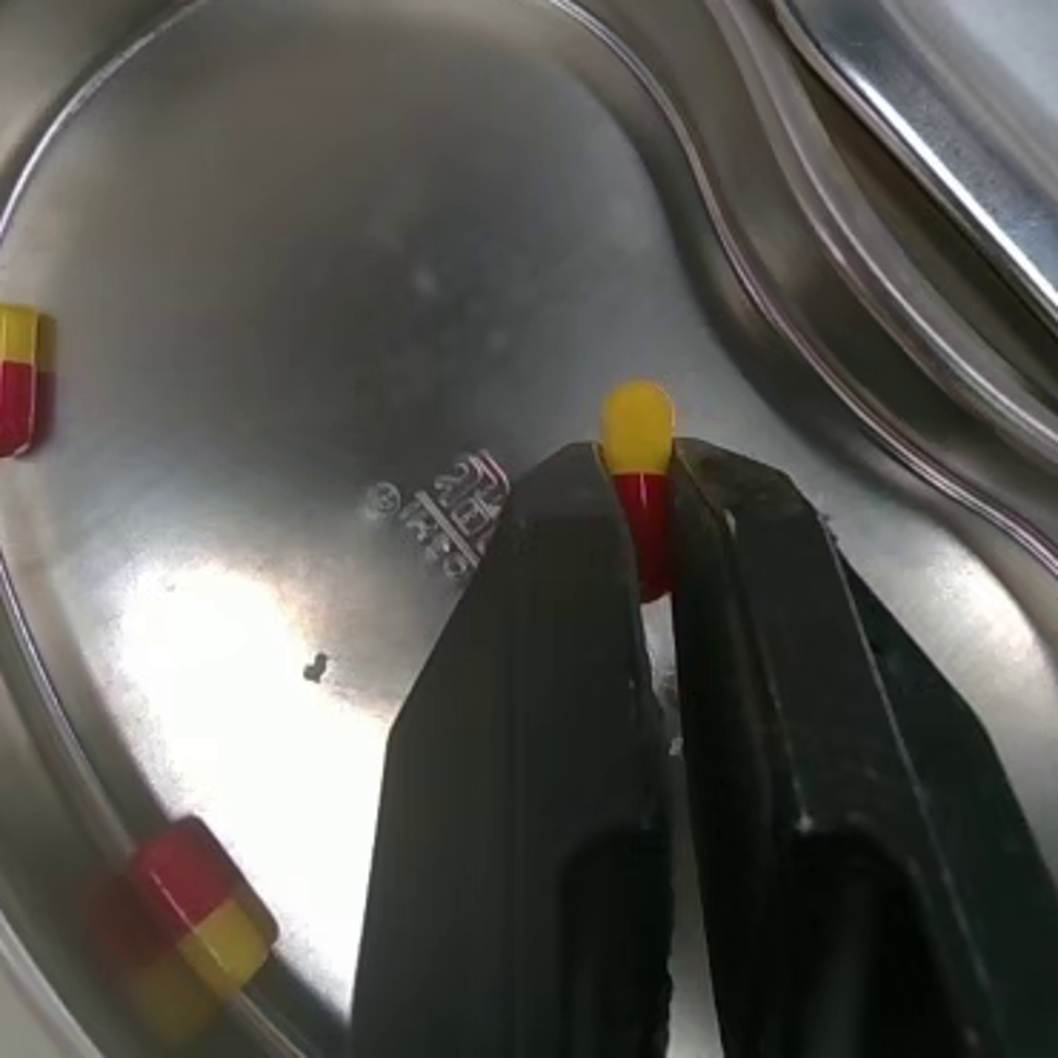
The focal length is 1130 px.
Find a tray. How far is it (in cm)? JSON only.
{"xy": [376, 135], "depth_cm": 14.1}
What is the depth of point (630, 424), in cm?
10.9
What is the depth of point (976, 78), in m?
0.138
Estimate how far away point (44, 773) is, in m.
0.119
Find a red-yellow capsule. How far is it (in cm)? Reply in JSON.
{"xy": [7, 341], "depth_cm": 12.8}
